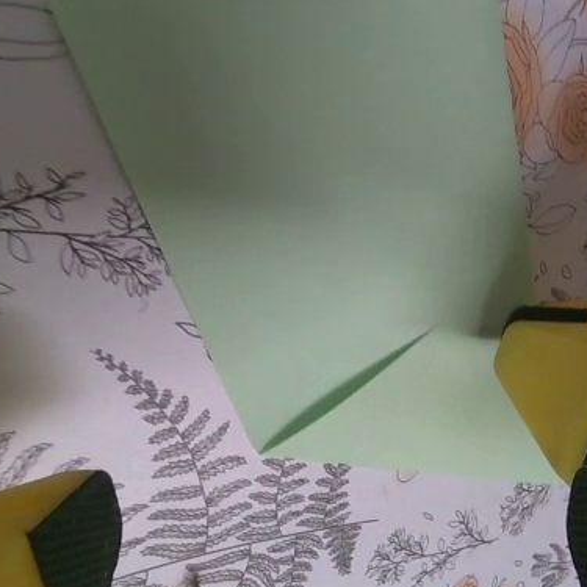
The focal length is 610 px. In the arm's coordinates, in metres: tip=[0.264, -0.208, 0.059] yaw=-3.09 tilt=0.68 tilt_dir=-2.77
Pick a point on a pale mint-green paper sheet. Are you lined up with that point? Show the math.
Pale mint-green paper sheet: pixel (296, 80)
Going straight down, the gripper lands at: (210, 396)
Gap right in the image ≈ 0.023 m
Gap up in the image ≈ 0.064 m
Image right, in the arm's axes = (cos(yaw), sin(yaw)) = (cos(-3.09), sin(-3.09)) = (-0.999, -0.052)
Image up, in the arm's axes = (-sin(yaw), cos(yaw)) = (0.052, -0.999)
Move = gap right × image right + gap up × image up = 0.023 × (-0.999, -0.052) + 0.064 × (0.052, -0.999) = (-0.020, -0.065) m
Target = tip + move = (0.264, -0.208) + (-0.020, -0.065) = (0.244, -0.273) m
Length of the move = √((-0.020)² + (-0.065)²) = 0.068 m
Lined up (within 0.02 m)? 0.068 ≥ 0.02, so no
